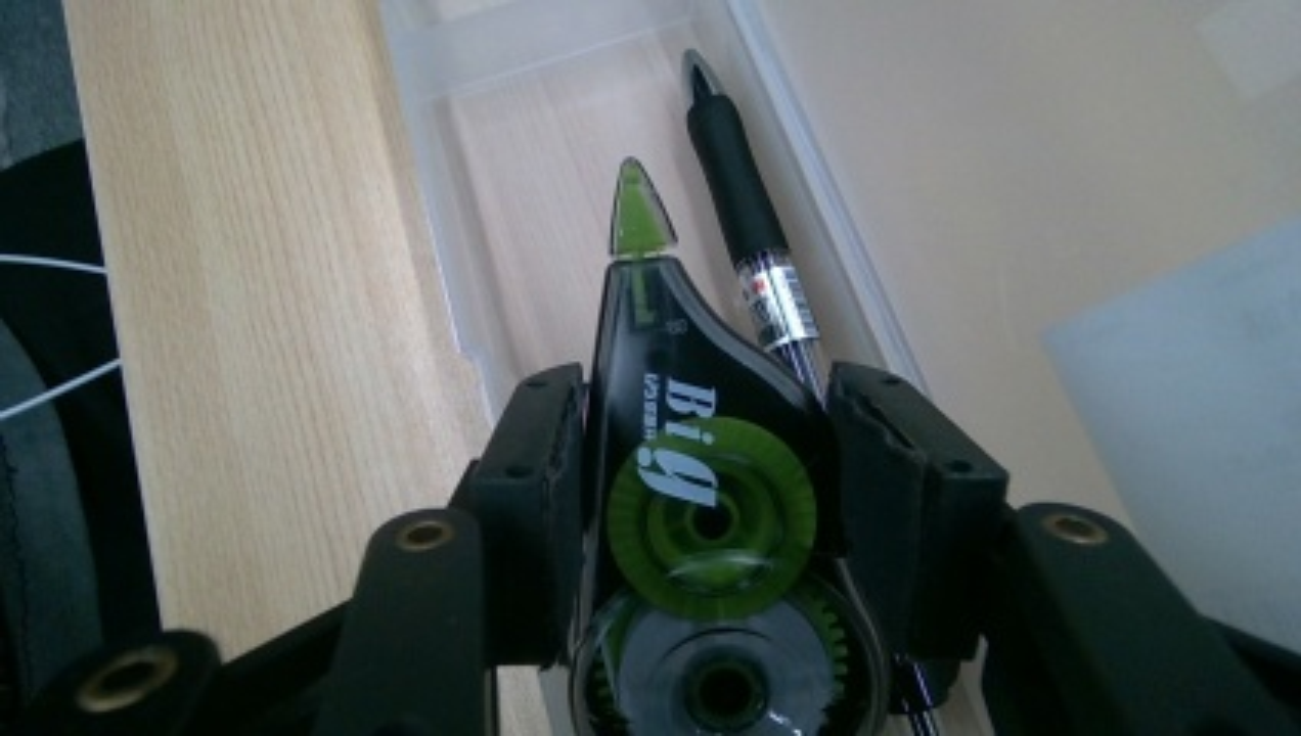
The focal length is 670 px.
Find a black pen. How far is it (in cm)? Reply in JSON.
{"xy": [753, 231], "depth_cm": 13.5}
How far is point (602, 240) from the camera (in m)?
0.147
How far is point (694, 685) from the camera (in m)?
0.082
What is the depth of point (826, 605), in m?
0.084
